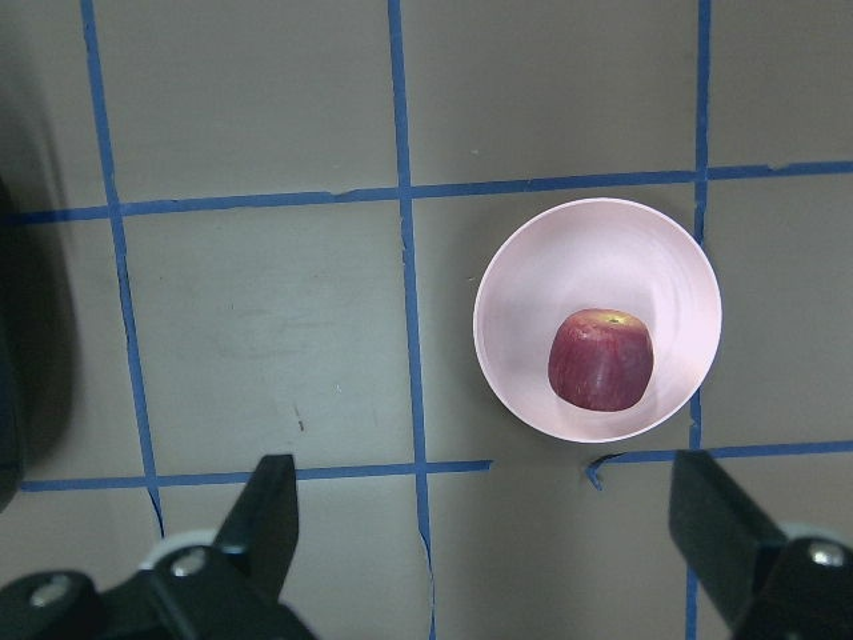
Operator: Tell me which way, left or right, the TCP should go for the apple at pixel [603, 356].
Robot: right
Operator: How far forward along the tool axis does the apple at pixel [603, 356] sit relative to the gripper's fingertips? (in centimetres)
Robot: 28.6 cm
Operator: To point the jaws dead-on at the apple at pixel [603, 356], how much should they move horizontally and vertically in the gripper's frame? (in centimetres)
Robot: right 10.1 cm, down 4.8 cm
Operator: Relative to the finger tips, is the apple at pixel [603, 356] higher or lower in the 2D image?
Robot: higher
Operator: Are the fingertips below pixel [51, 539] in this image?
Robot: no
